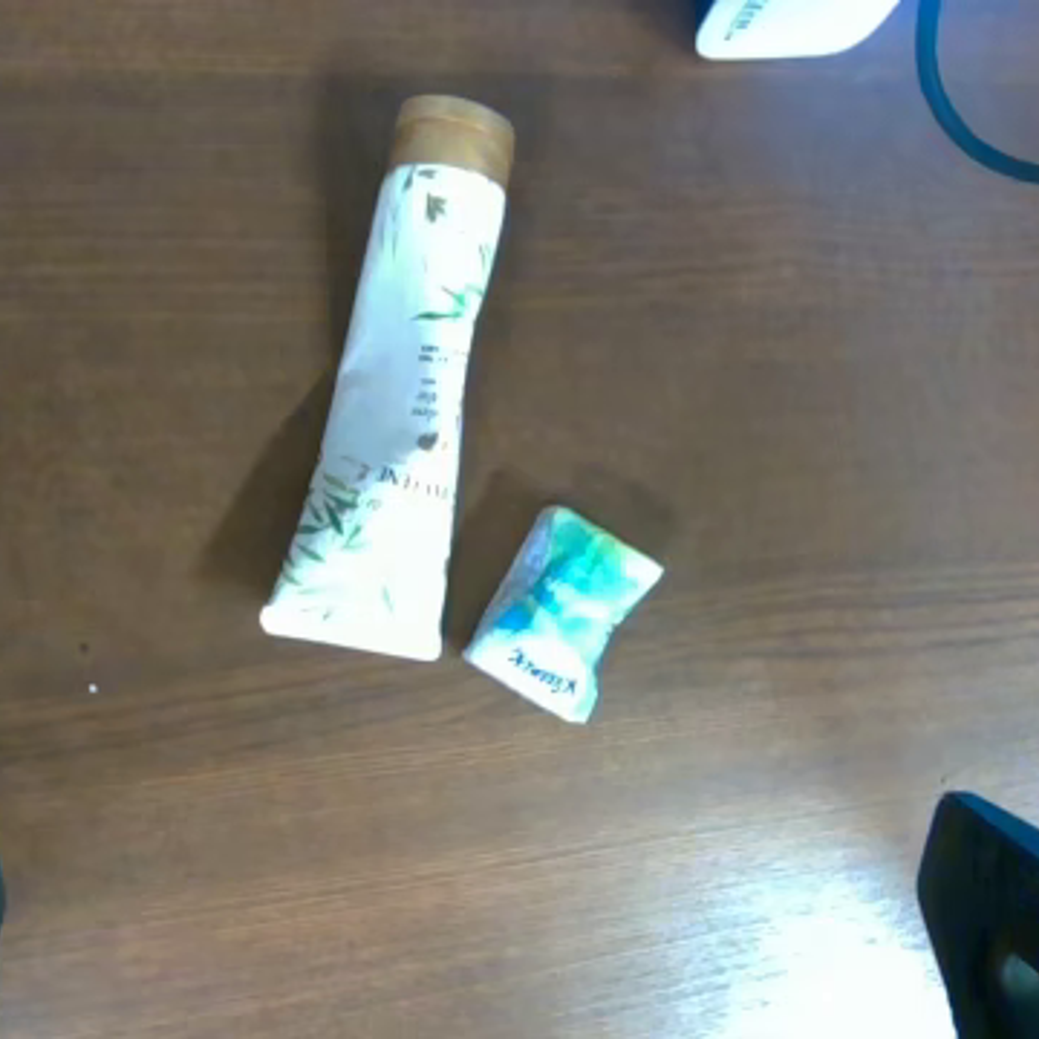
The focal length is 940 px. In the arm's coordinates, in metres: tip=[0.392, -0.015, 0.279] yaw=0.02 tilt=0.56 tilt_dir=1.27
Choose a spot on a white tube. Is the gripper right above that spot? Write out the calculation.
White tube: at (359, 595)
Going straight down, the gripper lands at: (323, 656)
Offset right in the image ≈ 0.011 m
Offset up in the image ≈ 0.025 m
Image right, in the arm's axes = (cos(yaw), sin(yaw)) = (cos(0.02), sin(0.02)) = (1.000, 0.020)
Image up, in the arm's axes = (-sin(yaw), cos(yaw)) = (-0.020, 1.000)
Move = offset right × image right + offset up × image up = 0.011 × (1.000, 0.020) + 0.025 × (-0.020, 1.000) = (0.010, 0.025) m
New position = tip + move = (0.392, -0.015) + (0.010, 0.025) = (0.402, 0.010) m
Length of the move = √(0.010² + 0.025²) = 0.027 m
Lined up (within 0.02 m)? 0.027 ≥ 0.02, so no
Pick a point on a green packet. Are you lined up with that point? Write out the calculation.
Green packet: at (575, 581)
Going straight down, the gripper lands at: (323, 656)
Offset right in the image ≈ 0.095 m
Offset up in the image ≈ 0.031 m
Image right, in the arm's axes = (cos(yaw), sin(yaw)) = (cos(0.02), sin(0.02)) = (1.000, 0.020)
Image up, in the arm's axes = (-sin(yaw), cos(yaw)) = (-0.020, 1.000)
Move = offset right × image right + offset up × image up = 0.095 × (1.000, 0.020) + 0.031 × (-0.020, 1.000) = (0.094, 0.033) m
New position = tip + move = (0.392, -0.015) + (0.094, 0.033) = (0.486, 0.018) m
Length of the move = √(0.094² + 0.033²) = 0.100 m
Lined up (within 0.02 m)? 0.100 ≥ 0.02, so no
